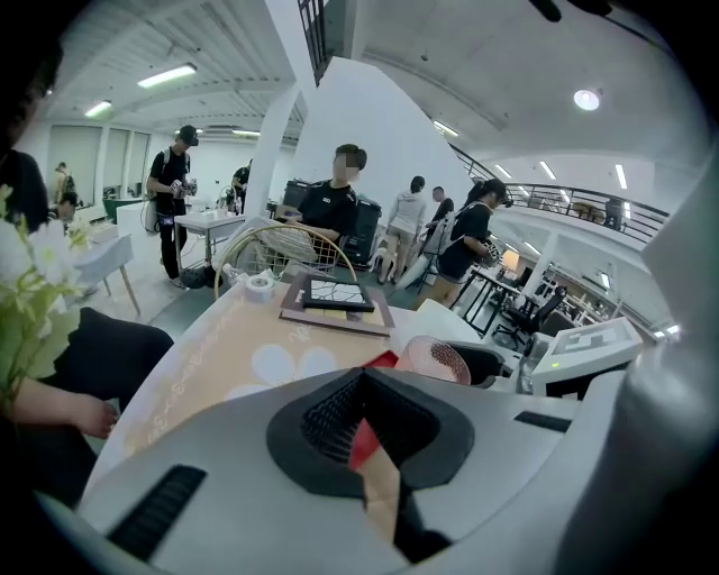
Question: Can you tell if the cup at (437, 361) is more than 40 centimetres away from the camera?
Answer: no

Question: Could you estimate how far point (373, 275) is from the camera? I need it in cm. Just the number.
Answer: 252.5

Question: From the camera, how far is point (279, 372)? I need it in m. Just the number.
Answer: 0.216

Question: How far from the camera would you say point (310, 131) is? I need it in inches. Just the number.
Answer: 78.7

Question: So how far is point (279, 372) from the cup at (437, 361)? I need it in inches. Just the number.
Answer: 8.4

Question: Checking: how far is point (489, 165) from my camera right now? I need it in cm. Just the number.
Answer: 372.7

